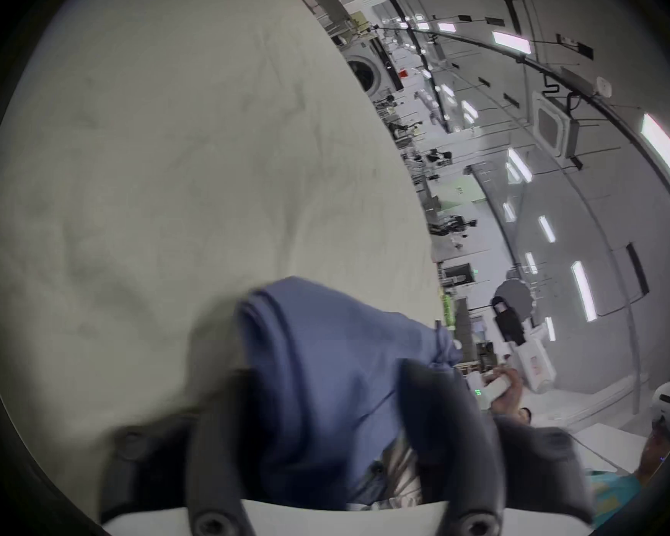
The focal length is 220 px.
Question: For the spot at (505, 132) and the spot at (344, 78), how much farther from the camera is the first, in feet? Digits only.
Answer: 13.8

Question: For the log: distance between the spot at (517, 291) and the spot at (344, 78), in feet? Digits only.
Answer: 14.9

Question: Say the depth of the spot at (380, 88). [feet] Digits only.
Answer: 5.0

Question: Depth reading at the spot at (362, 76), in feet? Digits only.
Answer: 5.1

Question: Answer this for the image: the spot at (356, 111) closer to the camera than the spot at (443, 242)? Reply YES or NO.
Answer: YES

